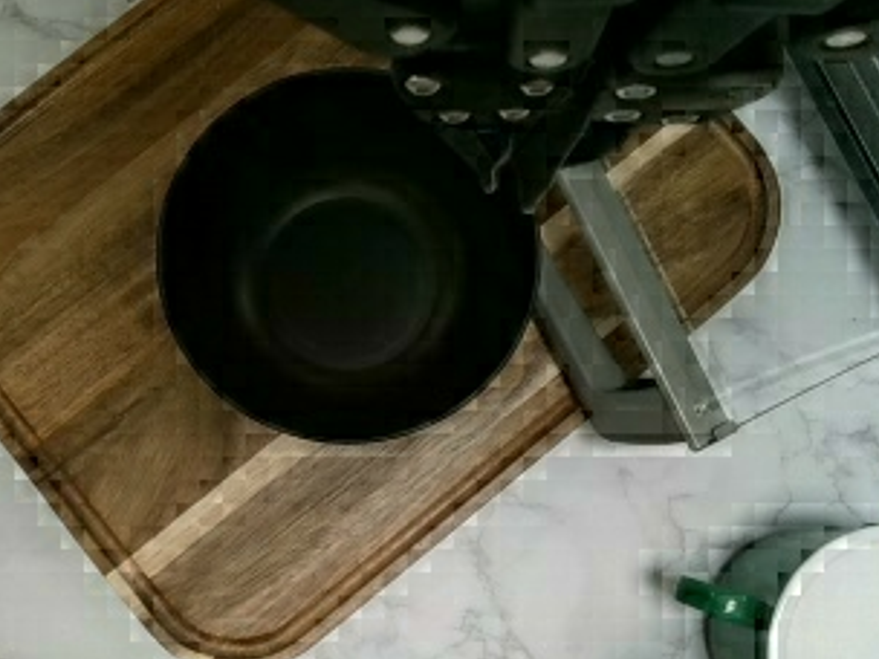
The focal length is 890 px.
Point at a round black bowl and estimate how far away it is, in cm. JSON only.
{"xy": [345, 255], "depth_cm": 44.9}
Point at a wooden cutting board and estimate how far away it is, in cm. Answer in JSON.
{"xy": [44, 284], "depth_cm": 45.5}
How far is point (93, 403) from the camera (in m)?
0.447
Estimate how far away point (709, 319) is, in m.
0.462
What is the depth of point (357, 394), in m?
0.433
